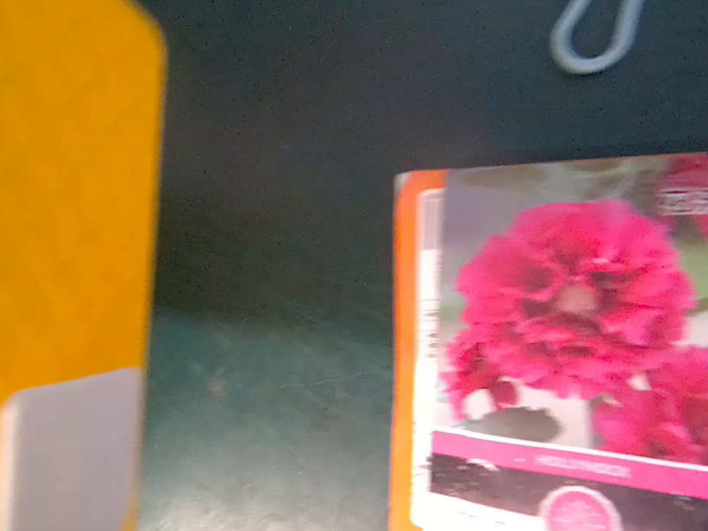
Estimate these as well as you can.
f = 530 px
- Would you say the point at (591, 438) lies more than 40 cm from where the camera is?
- nope
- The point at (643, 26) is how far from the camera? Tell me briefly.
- The camera is 24.7 cm from the point at (643, 26).
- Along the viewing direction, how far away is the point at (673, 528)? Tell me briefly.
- The point at (673, 528) sits about 22.0 cm away.
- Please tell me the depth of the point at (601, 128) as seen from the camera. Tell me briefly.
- 24.6 cm.
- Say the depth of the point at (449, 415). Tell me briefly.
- I'd say 24.0 cm.
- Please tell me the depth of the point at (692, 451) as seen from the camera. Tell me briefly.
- Depth: 22.3 cm.
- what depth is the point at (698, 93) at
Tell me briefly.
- 24.1 cm.
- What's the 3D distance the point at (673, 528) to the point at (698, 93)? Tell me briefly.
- It's about 15.2 cm.
